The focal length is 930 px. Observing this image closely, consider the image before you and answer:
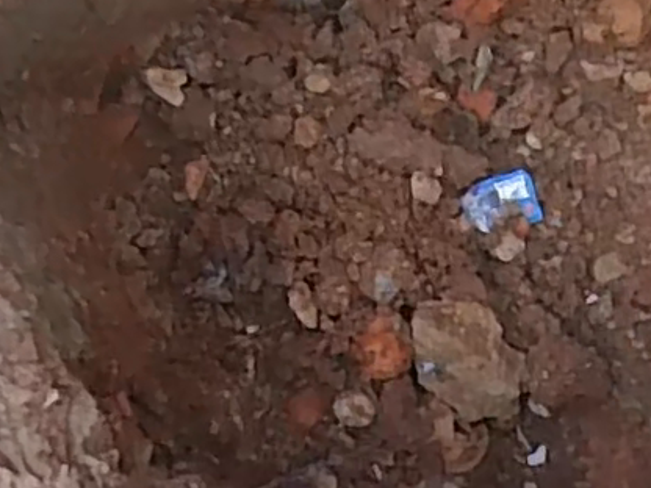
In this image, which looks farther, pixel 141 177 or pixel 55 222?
pixel 141 177

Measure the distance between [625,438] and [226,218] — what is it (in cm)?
61.7

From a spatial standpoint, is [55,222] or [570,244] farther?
[570,244]

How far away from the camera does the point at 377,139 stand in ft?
3.756

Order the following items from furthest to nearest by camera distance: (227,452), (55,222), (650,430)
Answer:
(650,430), (227,452), (55,222)

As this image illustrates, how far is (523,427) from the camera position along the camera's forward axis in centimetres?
129.2

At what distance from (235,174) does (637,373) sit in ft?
1.981

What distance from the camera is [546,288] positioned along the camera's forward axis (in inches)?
48.92

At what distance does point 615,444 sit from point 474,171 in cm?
42.9

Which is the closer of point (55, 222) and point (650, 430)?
point (55, 222)

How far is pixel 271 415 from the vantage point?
1.251 metres

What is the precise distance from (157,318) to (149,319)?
0.066 feet

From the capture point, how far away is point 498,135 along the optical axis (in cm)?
123.4

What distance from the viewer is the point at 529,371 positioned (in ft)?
3.947

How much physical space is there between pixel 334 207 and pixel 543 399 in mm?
368

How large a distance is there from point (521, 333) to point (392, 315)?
0.582 feet

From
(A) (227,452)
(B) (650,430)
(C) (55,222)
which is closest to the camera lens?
(C) (55,222)

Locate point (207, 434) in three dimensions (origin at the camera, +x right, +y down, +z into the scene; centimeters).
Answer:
(-14.3, 22.9, 112.4)

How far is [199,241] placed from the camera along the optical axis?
1265 millimetres

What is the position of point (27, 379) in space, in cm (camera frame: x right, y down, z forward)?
(-24.8, 11.2, 77.3)

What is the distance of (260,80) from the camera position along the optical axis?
46.11 inches

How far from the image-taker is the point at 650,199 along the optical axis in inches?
48.62

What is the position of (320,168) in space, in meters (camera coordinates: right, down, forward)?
(-0.007, -0.097, 1.177)
